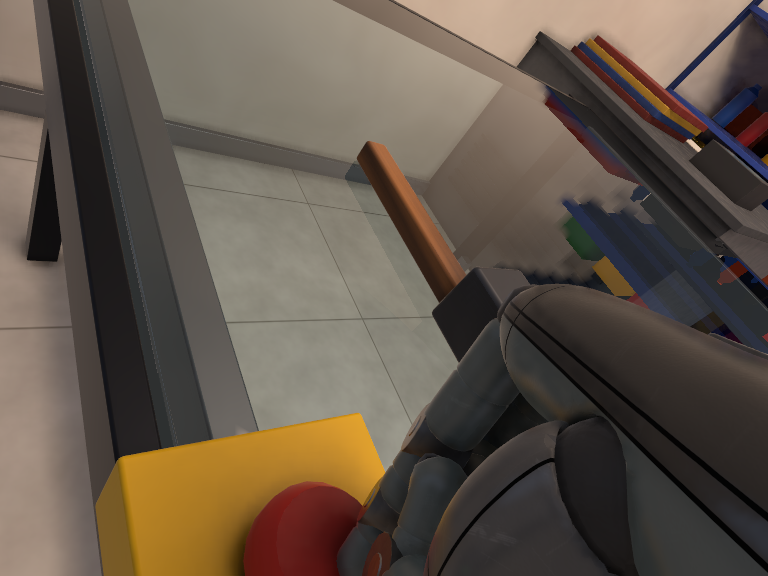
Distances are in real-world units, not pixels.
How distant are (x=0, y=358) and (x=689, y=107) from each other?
119.90 inches

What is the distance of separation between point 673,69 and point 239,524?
3.087 meters

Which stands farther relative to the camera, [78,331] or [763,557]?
[78,331]

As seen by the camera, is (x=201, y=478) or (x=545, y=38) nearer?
(x=201, y=478)

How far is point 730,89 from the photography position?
294.5 centimetres

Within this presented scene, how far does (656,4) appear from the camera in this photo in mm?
2137

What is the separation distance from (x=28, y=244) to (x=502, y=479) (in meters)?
1.330

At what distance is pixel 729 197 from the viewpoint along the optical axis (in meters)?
1.719

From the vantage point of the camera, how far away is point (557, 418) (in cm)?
9.9

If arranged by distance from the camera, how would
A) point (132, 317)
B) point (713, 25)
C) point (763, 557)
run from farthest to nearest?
point (713, 25) > point (132, 317) > point (763, 557)

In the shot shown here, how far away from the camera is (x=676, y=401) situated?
7.3 centimetres

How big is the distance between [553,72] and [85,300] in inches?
81.63

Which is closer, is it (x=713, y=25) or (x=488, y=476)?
(x=488, y=476)

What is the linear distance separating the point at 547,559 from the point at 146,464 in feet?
0.496

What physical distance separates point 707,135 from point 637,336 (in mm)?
3965

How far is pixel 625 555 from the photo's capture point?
7.4 cm

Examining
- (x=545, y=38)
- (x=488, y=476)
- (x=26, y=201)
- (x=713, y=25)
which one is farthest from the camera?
(x=713, y=25)

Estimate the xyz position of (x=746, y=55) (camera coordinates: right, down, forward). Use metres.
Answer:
(2.002, -1.284, 2.730)

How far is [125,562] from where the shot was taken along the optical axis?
0.537ft

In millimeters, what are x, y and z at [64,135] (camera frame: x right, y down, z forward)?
(-214, -102, 332)

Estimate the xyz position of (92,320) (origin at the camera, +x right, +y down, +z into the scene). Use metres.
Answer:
(-0.150, 0.017, 0.255)

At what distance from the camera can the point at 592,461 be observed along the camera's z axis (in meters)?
0.079

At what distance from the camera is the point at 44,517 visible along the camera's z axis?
0.857 metres
